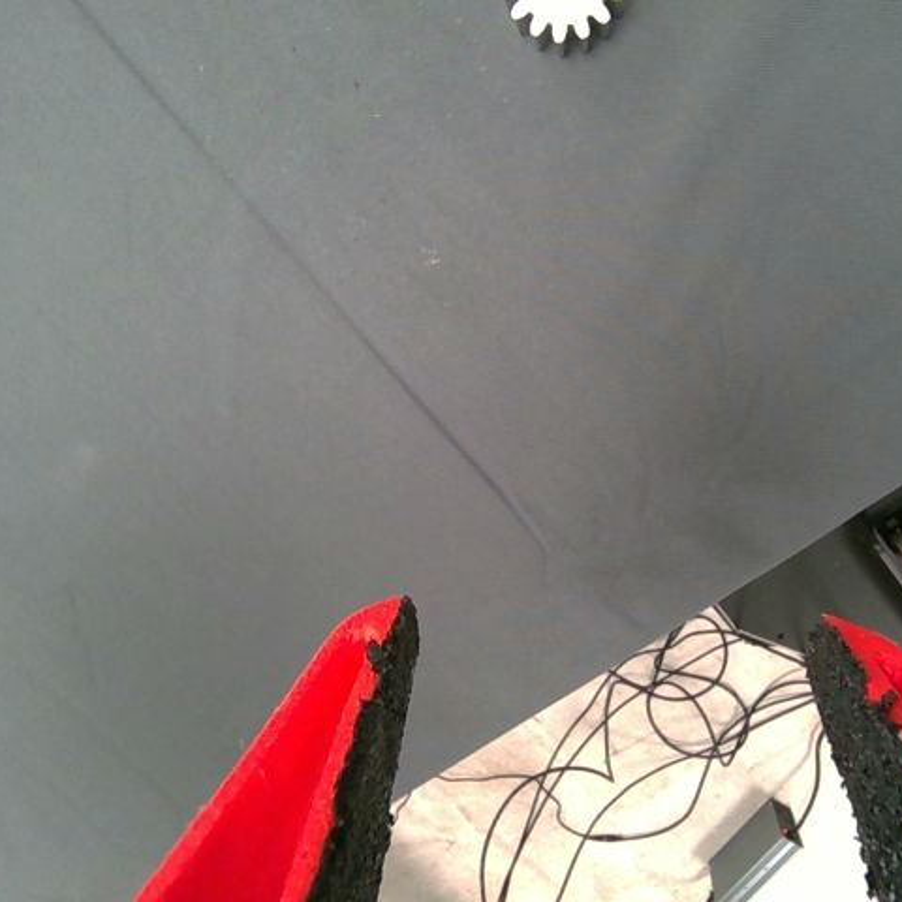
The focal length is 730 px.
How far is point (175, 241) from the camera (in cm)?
29.0
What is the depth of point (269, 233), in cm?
28.7
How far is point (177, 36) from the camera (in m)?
0.266
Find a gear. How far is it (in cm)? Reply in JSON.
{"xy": [564, 29], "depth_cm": 25.4}
